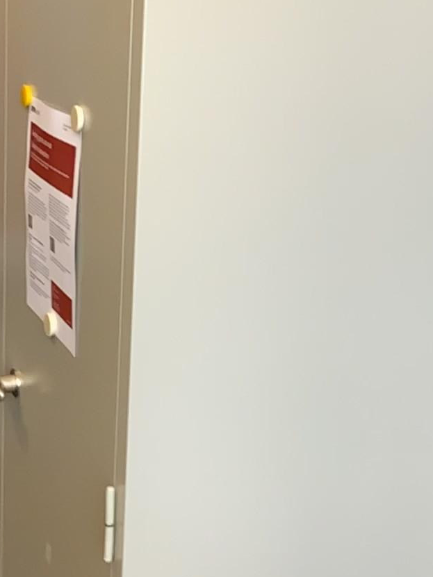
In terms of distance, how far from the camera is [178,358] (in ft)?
4.00

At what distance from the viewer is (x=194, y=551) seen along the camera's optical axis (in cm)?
131

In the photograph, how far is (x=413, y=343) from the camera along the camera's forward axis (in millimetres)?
1354

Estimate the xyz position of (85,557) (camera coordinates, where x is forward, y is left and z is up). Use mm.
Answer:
(1401, 164, -331)

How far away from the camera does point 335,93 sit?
47.4 inches

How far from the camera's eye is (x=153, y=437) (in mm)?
1232

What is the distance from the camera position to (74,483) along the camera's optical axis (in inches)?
54.7

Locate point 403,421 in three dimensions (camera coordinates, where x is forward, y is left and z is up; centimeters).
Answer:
(138, -22, -16)

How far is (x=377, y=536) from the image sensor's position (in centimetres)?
142

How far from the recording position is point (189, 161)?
1148 mm

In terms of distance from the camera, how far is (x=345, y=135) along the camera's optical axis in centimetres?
123

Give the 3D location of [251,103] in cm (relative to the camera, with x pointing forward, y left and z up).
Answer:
(116, -4, 19)
